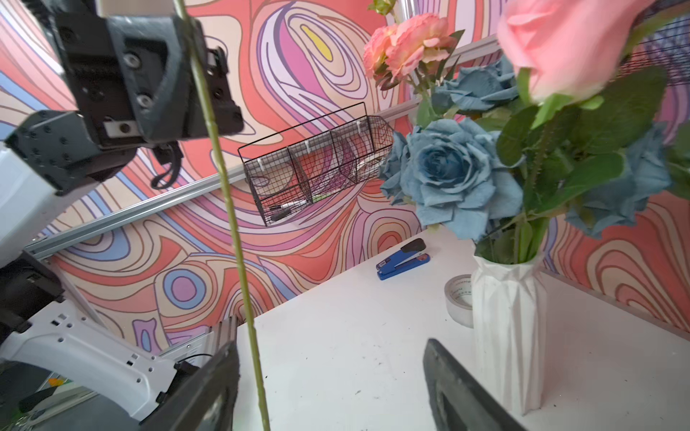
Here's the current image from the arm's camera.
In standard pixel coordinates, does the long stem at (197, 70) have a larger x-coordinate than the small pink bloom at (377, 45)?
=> no
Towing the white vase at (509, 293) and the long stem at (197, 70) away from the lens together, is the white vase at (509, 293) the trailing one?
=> no
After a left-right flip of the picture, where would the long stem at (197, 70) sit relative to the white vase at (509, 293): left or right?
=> right
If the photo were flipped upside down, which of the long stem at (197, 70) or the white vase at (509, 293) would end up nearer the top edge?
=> the white vase
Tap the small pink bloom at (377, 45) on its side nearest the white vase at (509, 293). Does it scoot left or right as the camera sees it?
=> left
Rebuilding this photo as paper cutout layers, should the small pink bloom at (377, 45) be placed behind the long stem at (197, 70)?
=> yes
